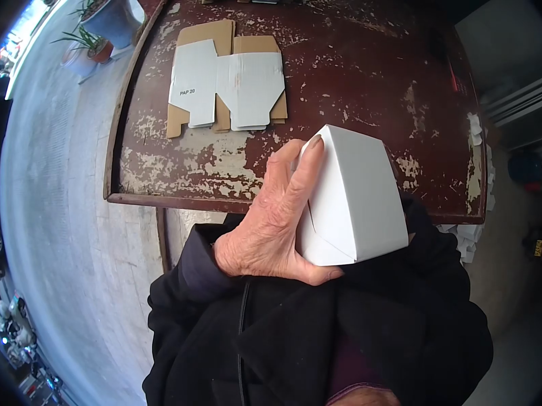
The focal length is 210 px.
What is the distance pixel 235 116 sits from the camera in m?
0.31

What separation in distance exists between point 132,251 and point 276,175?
1.38 m

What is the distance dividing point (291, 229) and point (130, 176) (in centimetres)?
31.4

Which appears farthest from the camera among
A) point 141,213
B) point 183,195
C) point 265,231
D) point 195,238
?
point 141,213

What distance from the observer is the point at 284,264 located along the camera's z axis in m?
0.19

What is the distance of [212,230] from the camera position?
25.0 centimetres

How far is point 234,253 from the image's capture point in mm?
207

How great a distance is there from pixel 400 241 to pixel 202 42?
1.462ft

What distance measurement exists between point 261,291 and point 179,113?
0.982 feet

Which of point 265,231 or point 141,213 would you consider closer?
point 265,231

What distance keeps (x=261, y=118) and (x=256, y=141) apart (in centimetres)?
3.9

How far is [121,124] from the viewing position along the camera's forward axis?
0.994ft

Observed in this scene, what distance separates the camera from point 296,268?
185mm

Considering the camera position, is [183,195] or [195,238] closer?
[195,238]

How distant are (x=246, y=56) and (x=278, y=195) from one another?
27.3 centimetres

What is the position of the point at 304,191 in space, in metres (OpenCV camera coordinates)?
(0.027, -0.009, 0.169)

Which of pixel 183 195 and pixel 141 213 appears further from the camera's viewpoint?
pixel 141 213

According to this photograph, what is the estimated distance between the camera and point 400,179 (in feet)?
1.09

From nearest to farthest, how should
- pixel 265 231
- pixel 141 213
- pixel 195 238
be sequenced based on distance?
pixel 265 231 < pixel 195 238 < pixel 141 213

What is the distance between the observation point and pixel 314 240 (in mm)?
186

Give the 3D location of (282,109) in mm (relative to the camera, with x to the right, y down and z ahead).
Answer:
(17, -149, 311)

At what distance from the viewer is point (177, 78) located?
0.983 feet

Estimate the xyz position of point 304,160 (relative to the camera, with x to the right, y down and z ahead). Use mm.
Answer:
(26, -33, 160)
